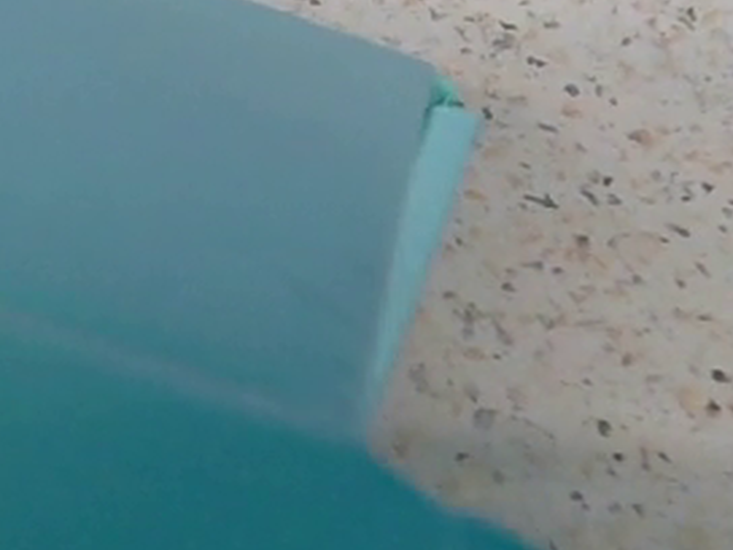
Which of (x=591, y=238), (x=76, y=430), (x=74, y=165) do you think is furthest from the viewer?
(x=591, y=238)

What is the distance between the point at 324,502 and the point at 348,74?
0.241 ft

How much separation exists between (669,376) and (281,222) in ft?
0.209

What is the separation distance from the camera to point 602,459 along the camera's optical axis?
0.513 ft

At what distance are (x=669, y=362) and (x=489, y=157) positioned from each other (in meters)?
0.043

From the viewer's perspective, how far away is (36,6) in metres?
0.159

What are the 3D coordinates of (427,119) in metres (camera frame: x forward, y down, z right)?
(0.175, -0.025, 0.009)

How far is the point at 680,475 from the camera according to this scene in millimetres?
158

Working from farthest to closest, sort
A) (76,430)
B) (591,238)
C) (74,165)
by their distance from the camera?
(591,238) > (74,165) > (76,430)

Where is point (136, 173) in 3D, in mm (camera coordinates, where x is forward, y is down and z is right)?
(145, -14, -32)

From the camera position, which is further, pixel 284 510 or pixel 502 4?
pixel 502 4

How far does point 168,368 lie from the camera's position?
13.0cm

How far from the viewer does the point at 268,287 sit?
142 mm

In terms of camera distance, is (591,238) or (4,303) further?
(591,238)

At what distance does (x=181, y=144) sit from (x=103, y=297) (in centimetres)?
2.9

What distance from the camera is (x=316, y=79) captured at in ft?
0.544

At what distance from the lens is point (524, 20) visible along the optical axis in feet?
0.619

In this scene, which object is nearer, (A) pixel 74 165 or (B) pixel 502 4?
(A) pixel 74 165

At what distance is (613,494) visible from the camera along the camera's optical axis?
0.506 ft

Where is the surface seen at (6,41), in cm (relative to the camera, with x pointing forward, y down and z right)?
(15.3, -3.4, -5.3)

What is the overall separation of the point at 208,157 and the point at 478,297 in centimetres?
4.6

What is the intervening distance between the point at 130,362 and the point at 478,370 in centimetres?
5.5

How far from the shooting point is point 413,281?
0.534 ft
